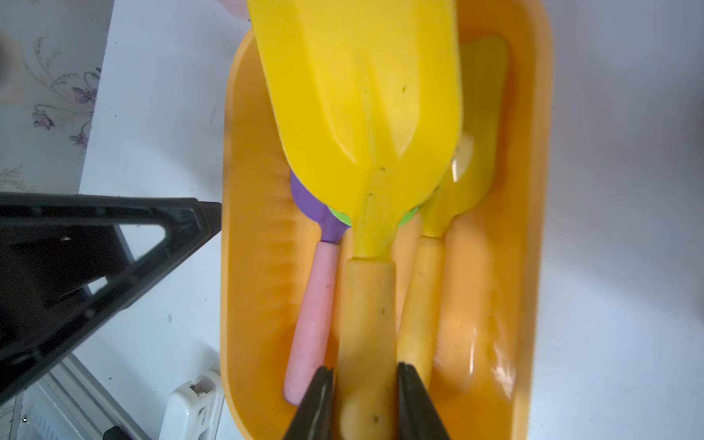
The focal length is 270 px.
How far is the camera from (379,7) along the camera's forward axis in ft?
0.307

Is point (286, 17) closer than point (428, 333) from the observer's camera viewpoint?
Yes

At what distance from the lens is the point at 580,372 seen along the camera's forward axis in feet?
0.494

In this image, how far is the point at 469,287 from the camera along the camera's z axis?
0.168m

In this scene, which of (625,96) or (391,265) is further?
(625,96)

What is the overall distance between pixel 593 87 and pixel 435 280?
0.133m

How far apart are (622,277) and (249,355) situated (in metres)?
0.223

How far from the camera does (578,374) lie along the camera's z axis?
15.1 centimetres

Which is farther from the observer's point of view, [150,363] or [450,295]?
[150,363]

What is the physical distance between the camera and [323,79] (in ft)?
0.347

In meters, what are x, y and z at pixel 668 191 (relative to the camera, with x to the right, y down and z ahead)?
(0.164, -0.014, 0.136)

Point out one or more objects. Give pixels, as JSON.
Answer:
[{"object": "storage box", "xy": [535, 237]}]

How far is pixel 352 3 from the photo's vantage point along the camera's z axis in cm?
9.6

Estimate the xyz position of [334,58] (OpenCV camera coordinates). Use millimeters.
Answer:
(-6, -56, 103)

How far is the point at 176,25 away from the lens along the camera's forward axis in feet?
0.883

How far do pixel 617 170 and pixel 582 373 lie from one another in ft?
0.354

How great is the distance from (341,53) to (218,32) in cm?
21.1

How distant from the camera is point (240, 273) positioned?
0.172m
